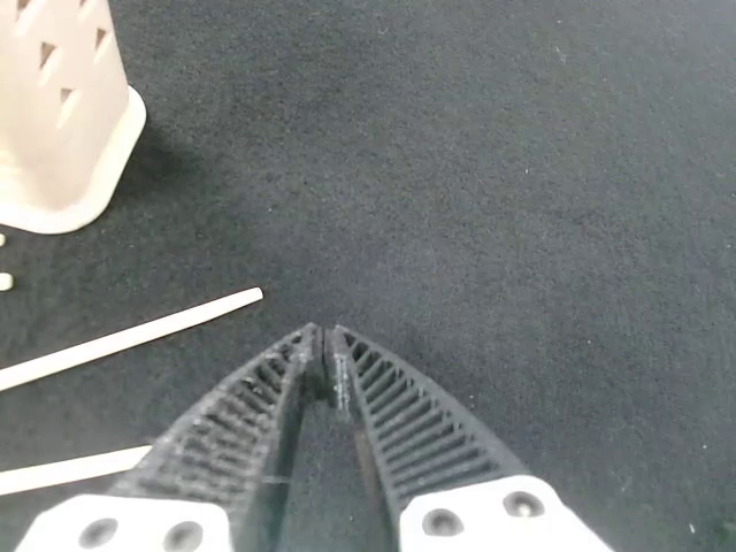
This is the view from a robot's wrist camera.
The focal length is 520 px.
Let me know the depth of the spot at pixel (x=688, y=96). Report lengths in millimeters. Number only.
272
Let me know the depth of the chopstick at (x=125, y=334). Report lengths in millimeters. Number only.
173
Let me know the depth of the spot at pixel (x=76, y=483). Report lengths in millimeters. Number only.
152
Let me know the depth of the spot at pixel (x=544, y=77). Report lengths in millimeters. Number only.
260
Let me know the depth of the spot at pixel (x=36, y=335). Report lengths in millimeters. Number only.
169
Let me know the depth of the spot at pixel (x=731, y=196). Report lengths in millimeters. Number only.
246
